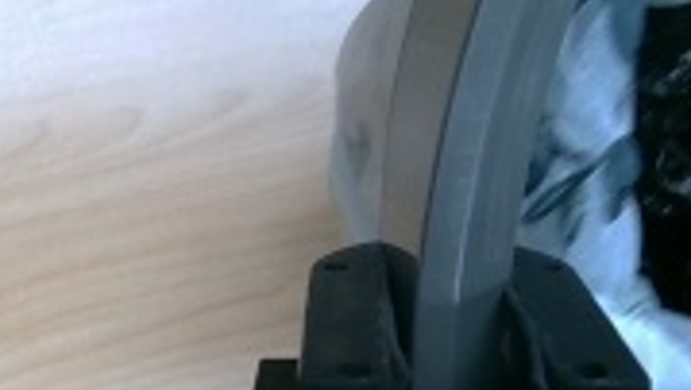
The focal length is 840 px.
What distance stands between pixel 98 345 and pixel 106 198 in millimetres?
68

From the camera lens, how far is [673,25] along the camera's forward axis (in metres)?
0.267

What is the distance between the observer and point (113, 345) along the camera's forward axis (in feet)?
1.254

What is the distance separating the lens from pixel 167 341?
0.387m

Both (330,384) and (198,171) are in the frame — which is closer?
(330,384)

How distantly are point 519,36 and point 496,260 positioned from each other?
0.024 meters

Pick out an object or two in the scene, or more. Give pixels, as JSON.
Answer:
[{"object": "ring", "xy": [457, 310]}]

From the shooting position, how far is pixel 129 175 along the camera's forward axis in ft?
1.287

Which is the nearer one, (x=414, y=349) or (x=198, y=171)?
(x=414, y=349)

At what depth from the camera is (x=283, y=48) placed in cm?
41.2

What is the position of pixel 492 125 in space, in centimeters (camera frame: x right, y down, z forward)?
(1.6, -0.7, 9.0)

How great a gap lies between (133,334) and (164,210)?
59mm

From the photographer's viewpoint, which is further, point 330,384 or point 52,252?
point 52,252

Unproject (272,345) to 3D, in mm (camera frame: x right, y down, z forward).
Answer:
(-35, 72, 395)

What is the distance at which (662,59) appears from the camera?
265mm

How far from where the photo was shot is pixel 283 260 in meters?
0.400

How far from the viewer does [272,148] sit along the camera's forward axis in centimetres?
40.6

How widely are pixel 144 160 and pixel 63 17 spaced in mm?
75
